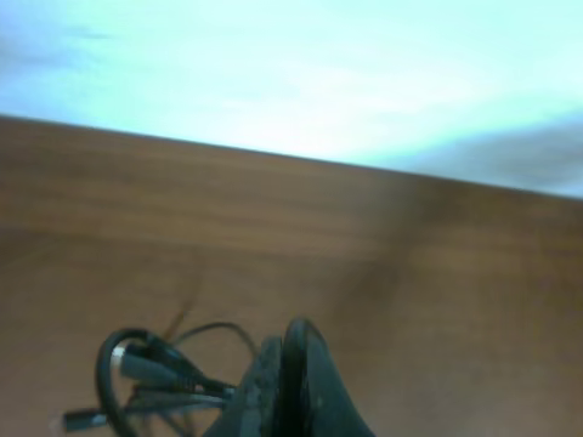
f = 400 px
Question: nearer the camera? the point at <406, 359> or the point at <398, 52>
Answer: The point at <398, 52>.

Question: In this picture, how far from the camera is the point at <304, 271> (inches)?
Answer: Approx. 20.7 in.

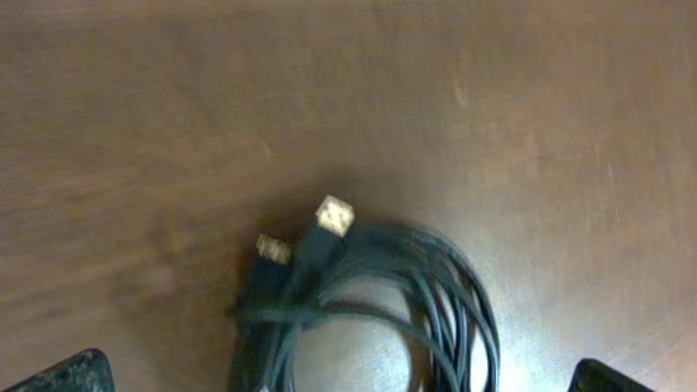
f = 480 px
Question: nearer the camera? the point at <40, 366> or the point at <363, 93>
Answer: The point at <40, 366>.

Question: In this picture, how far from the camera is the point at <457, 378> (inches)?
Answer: Approx. 9.2 in.

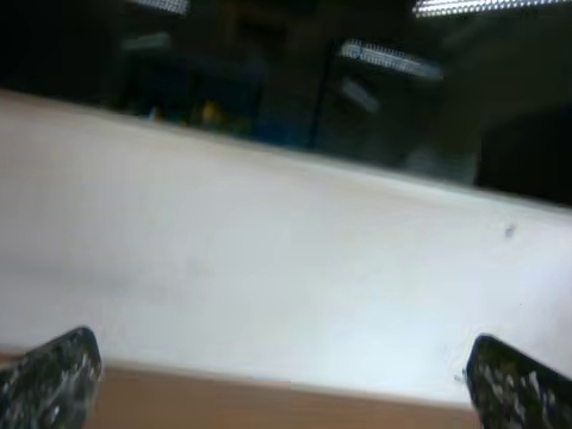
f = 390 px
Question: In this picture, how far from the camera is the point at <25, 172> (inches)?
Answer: Approx. 23.0 in.

